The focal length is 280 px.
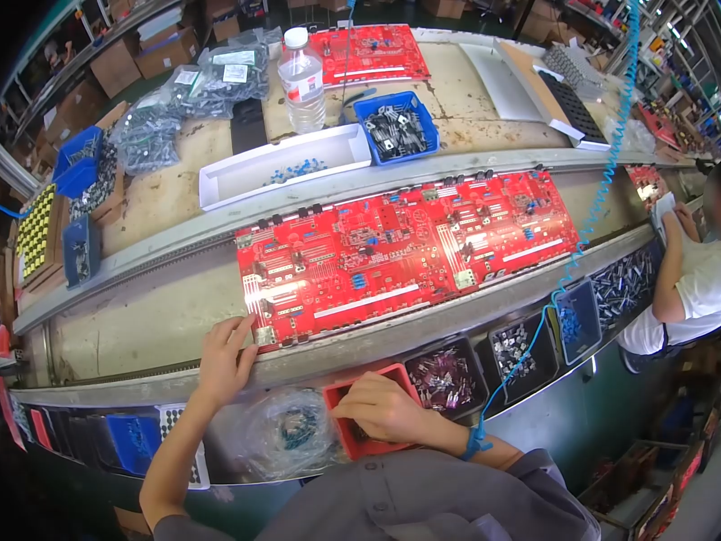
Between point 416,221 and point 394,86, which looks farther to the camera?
point 394,86

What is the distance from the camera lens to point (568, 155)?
0.476m

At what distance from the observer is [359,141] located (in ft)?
1.528

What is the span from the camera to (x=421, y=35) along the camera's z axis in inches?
20.27

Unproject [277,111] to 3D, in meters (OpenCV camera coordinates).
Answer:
(-0.173, -0.314, 0.470)

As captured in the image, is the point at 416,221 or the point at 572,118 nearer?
the point at 416,221

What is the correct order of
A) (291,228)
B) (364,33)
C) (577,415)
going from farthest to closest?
(577,415)
(364,33)
(291,228)

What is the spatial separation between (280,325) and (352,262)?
0.466ft

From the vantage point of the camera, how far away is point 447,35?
0.523m

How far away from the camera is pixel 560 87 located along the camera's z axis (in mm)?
521

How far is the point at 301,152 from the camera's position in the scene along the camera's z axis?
0.456 meters

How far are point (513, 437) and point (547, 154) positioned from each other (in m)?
1.169

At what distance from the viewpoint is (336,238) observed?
0.422 meters

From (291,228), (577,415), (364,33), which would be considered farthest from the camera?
(577,415)

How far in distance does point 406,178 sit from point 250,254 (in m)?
0.283

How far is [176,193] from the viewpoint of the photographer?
437 mm

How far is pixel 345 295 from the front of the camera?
0.402m

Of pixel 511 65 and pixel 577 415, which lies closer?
pixel 511 65

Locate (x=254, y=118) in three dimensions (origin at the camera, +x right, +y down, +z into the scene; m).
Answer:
(-0.252, -0.346, 0.536)

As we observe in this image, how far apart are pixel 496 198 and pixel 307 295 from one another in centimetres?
36.8

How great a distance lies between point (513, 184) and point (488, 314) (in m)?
0.265

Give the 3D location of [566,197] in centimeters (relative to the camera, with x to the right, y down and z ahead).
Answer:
(53.4, -19.4, 55.7)

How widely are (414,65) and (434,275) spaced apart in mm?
480
